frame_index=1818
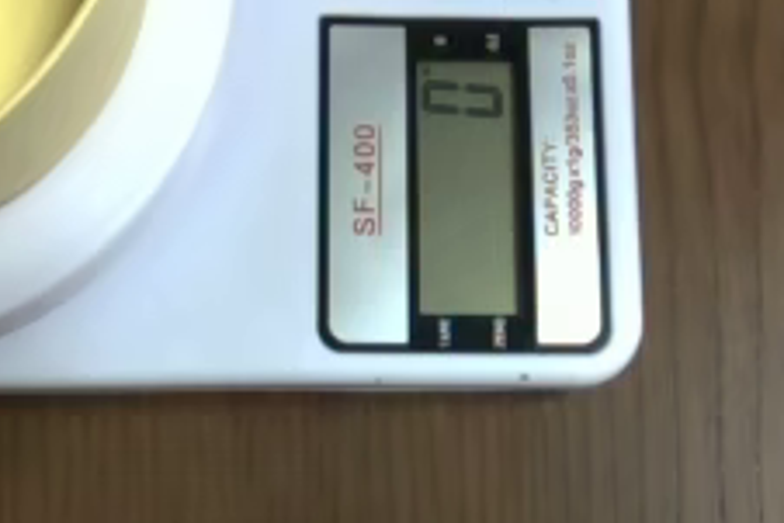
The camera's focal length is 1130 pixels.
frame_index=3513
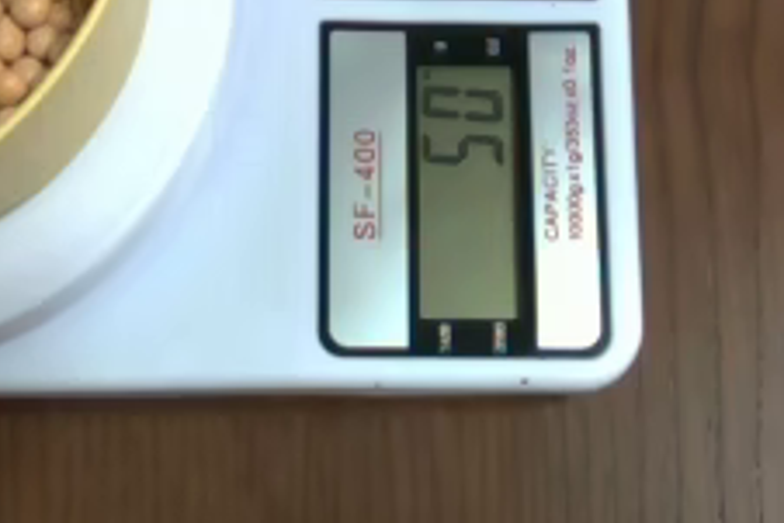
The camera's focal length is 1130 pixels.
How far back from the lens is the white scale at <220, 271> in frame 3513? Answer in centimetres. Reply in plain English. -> Looking through the camera, the white scale at <220, 271> in frame 3513 is about 21.5 centimetres away.
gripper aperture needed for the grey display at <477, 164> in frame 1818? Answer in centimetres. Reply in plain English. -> The grey display at <477, 164> in frame 1818 is roughly 2.0 centimetres across.
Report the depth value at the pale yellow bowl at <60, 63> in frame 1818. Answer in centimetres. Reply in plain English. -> The z-distance from the camera to the pale yellow bowl at <60, 63> in frame 1818 is 16.5 centimetres.
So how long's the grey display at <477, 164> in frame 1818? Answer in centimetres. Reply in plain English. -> In real life, the grey display at <477, 164> in frame 1818 is about 5.2 centimetres long.
